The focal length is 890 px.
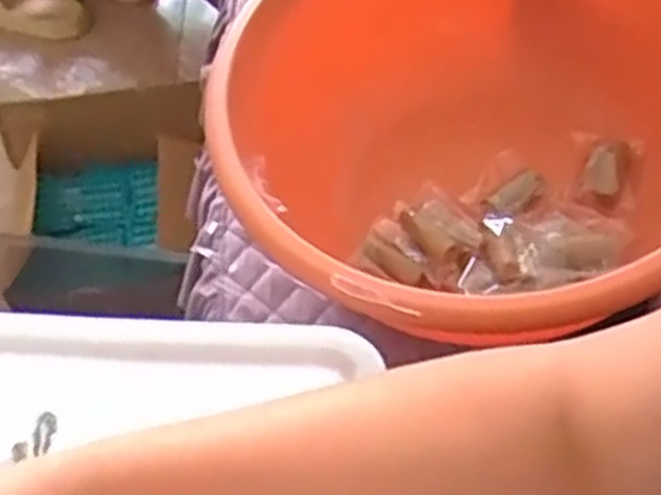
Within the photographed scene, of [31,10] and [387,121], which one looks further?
[31,10]

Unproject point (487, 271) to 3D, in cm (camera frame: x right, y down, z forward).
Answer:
(11.4, 1.8, 63.3)

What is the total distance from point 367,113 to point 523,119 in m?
0.134

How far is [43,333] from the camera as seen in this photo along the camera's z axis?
44.6cm

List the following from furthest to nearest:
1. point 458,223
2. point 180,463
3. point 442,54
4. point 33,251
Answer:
point 33,251 → point 442,54 → point 458,223 → point 180,463

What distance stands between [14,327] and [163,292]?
0.545 meters

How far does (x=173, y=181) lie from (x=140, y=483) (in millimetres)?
784

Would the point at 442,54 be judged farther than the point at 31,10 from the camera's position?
No

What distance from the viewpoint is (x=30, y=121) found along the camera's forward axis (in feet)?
3.594

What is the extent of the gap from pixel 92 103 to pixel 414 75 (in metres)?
0.502

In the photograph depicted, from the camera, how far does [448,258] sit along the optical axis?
24.89 inches

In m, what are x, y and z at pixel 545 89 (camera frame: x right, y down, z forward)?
(0.173, -0.124, 0.708)

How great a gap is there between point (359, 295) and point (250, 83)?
1.076 feet

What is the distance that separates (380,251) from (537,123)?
0.180 m

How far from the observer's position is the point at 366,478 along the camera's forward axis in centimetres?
33.8

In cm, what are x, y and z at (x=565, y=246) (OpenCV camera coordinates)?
(16.8, -0.1, 62.2)

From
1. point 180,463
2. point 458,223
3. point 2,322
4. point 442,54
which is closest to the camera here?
point 180,463

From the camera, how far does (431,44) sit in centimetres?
73.2

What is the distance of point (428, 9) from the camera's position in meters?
0.716

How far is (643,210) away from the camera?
27.30 inches

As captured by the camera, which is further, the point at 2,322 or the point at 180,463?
the point at 2,322

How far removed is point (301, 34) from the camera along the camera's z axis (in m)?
0.751

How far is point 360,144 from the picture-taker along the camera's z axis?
792mm
